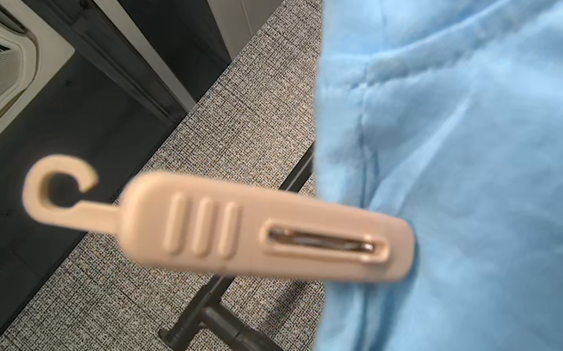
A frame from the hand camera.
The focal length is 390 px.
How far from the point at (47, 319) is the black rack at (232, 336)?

40.7 cm

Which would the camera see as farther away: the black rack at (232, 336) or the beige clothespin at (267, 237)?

the black rack

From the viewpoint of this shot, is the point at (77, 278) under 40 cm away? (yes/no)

no

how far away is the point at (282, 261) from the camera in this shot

8.6 cm

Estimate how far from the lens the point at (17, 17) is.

141.5 cm

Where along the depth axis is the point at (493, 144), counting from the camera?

8.3 cm

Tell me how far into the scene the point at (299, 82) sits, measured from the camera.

68.8 cm

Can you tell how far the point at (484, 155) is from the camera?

8.4 cm

